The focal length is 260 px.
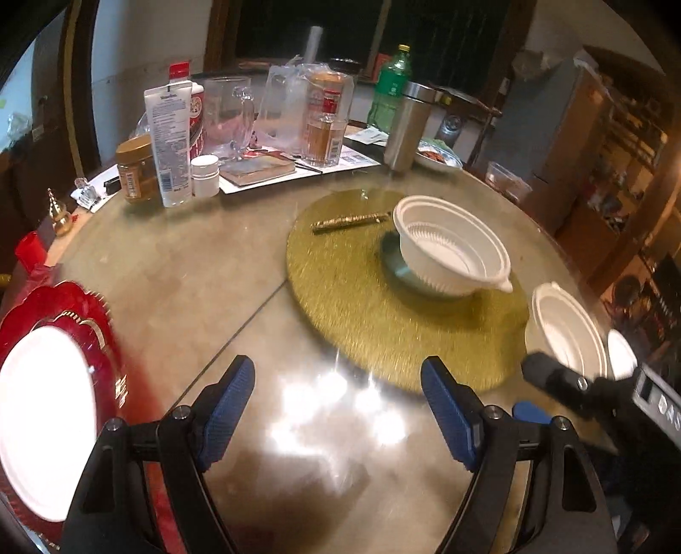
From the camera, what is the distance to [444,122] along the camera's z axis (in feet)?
3.660

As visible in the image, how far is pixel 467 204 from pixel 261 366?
0.508 metres

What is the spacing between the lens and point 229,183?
312 millimetres

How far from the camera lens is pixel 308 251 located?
27.0 cm

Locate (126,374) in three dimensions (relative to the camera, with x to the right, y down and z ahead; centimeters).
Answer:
(-18.1, 7.4, 16.2)

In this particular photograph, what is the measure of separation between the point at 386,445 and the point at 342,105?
461 mm

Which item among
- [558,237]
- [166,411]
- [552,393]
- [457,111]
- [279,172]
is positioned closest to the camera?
[552,393]

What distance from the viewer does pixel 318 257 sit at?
0.267m

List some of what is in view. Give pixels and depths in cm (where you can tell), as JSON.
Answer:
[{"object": "glass pitcher", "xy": [232, 114]}, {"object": "glass table", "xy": [191, 264]}, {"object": "white plate", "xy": [43, 421]}, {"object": "steel flask", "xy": [408, 126], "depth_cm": 40.4}, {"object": "red charger plate", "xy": [91, 310]}, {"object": "green bottle", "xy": [390, 91], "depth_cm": 60.2}]

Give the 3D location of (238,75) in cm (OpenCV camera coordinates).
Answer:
(-52.1, -112.4, 96.8)

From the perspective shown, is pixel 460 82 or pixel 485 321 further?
pixel 460 82

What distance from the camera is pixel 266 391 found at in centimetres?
18.9

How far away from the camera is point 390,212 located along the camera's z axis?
13.38 inches

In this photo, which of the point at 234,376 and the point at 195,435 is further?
the point at 234,376

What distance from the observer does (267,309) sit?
0.783 feet

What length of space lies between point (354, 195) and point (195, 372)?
0.996ft

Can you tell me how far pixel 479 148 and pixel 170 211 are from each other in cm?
138.0

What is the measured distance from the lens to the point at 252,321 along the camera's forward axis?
22.7 centimetres
